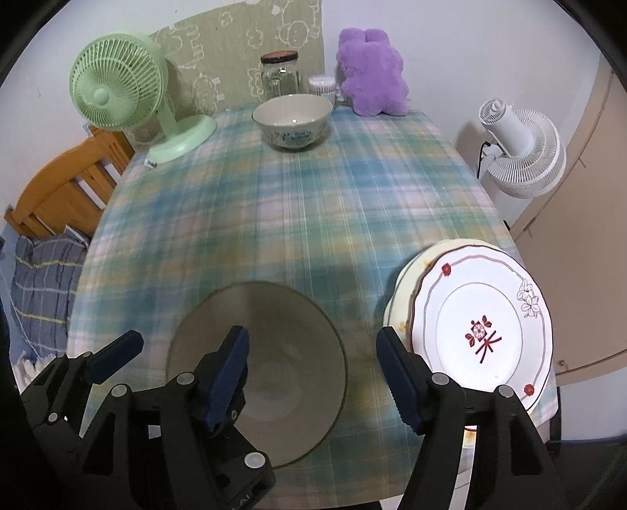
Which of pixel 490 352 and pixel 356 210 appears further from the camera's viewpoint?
pixel 356 210

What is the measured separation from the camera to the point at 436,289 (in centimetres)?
19.5

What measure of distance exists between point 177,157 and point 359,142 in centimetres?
35.6

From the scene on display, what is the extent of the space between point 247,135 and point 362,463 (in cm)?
52.9

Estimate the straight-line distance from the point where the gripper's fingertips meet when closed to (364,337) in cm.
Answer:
11.3

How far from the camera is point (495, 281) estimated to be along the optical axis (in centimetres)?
20.4

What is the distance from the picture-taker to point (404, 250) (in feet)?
0.876

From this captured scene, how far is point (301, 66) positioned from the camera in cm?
41.1

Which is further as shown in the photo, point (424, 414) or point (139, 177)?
point (139, 177)

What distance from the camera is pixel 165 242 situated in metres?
0.298

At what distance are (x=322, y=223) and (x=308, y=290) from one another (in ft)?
0.293

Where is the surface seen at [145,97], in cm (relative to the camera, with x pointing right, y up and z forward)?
(-27.2, 27.9, 24.7)

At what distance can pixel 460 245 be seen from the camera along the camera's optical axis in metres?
0.212

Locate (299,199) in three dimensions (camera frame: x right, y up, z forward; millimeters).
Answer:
(-17, 91, 313)

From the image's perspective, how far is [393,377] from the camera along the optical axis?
89 mm

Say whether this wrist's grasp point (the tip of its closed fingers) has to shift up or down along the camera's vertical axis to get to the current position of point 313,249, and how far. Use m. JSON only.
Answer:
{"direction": "up", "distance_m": 0.058}

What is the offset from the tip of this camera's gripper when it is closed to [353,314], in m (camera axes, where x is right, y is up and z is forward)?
(0.040, -0.009, 0.108)

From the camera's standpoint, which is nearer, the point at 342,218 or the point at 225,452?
the point at 225,452

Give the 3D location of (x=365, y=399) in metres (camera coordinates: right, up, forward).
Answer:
(0.049, -0.121, 0.198)

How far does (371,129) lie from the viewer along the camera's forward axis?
39.1 centimetres

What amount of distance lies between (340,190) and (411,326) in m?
0.211

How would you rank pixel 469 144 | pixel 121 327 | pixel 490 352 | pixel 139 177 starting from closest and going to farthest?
pixel 490 352 < pixel 121 327 < pixel 139 177 < pixel 469 144

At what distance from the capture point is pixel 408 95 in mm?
484

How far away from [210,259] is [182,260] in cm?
4.4

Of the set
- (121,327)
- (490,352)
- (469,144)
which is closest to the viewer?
(490,352)

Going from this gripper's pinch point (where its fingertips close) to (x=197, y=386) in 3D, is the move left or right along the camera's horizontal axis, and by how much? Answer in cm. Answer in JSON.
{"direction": "left", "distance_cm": 4.2}

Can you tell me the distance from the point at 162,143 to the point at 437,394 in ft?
1.963
